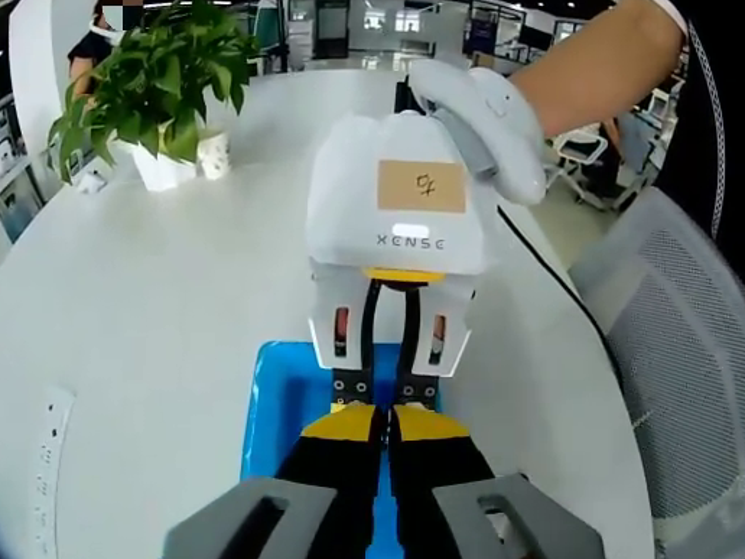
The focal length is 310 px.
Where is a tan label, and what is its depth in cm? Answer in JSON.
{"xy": [423, 187], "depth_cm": 8.4}
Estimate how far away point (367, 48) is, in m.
4.706
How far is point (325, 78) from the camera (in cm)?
112.4
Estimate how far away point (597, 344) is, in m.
0.264
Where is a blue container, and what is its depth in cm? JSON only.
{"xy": [292, 390], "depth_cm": 22.0}
